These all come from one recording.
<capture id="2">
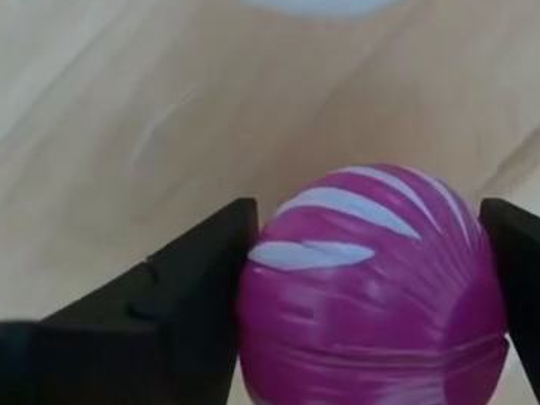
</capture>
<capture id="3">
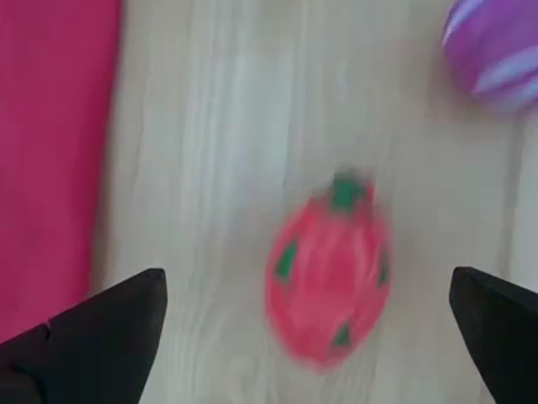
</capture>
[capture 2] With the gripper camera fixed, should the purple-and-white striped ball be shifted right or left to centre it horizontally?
left
